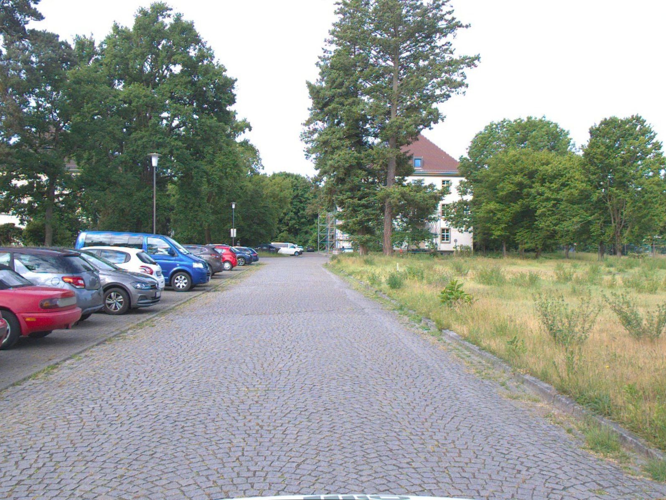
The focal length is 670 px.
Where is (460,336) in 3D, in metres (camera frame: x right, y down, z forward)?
(2.24, 1.45, 11.89)

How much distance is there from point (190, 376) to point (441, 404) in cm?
297

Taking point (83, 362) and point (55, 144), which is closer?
point (83, 362)

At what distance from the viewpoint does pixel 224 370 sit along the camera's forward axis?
27.2ft

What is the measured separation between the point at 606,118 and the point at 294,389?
5368cm

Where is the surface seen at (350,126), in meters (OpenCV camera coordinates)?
(1.68, -11.18, 64.05)

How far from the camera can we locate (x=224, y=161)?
238ft

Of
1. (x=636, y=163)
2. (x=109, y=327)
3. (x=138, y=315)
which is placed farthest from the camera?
(x=636, y=163)

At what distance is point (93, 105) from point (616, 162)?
5032cm

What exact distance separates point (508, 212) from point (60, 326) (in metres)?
66.3

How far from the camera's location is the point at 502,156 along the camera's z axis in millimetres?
72796

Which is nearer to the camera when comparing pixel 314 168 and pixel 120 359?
pixel 120 359

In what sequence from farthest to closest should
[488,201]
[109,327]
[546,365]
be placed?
[488,201] → [109,327] → [546,365]

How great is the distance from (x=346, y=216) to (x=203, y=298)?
44.7 meters

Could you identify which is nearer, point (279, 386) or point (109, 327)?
point (279, 386)

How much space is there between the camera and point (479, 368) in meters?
9.08

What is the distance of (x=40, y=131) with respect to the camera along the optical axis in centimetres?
6008

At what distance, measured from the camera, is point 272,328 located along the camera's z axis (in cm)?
1259

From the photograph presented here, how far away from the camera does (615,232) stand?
55186mm

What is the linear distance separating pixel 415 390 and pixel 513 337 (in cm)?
372

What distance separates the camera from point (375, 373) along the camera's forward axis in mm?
8155

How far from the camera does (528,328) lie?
11.6m

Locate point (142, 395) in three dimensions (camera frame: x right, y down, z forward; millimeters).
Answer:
(-1964, 1427, 6901)
